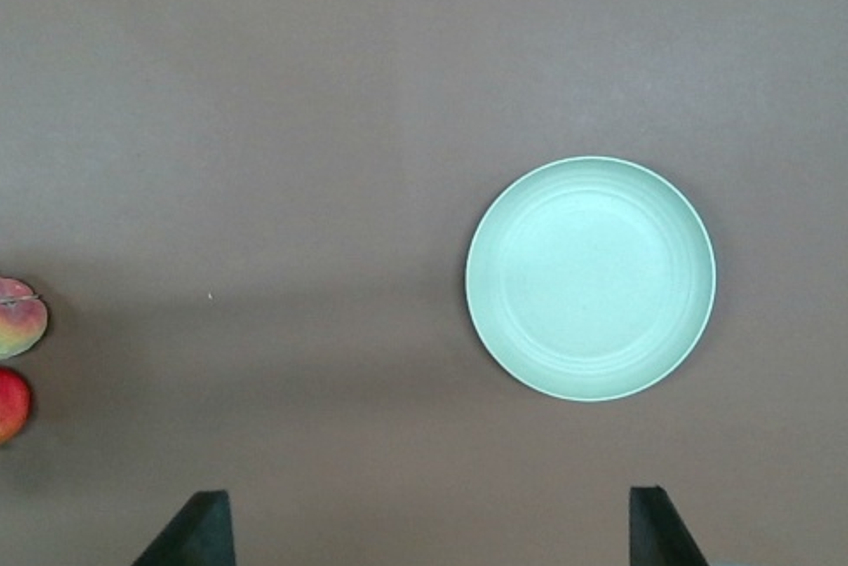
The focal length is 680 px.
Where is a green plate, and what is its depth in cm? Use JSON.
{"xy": [589, 277], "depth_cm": 63.2}
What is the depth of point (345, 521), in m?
0.687
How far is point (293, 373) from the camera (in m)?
0.673
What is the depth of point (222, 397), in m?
0.682
